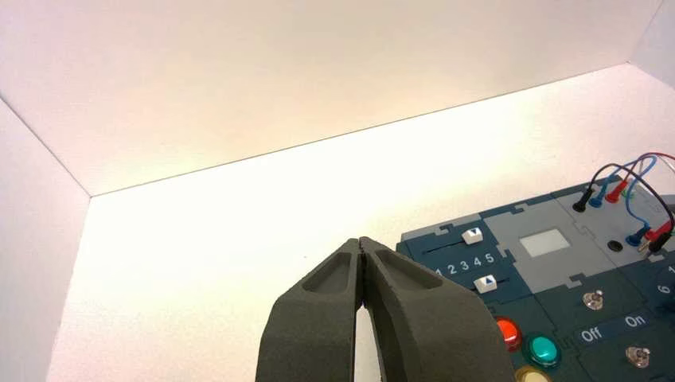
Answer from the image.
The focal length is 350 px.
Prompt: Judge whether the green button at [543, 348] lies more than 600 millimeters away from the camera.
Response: no

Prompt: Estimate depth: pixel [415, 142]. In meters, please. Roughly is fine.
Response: Its depth is about 0.63 meters.

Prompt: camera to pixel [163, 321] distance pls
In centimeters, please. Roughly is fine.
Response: 45 centimeters from the camera.

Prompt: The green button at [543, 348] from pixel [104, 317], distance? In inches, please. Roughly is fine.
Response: Roughly 21 inches in a straight line.

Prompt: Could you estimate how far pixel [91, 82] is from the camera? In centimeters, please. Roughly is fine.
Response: Pixel [91, 82] sits about 47 centimeters away.

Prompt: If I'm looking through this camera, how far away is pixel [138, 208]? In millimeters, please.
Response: I'd say 585 millimeters.

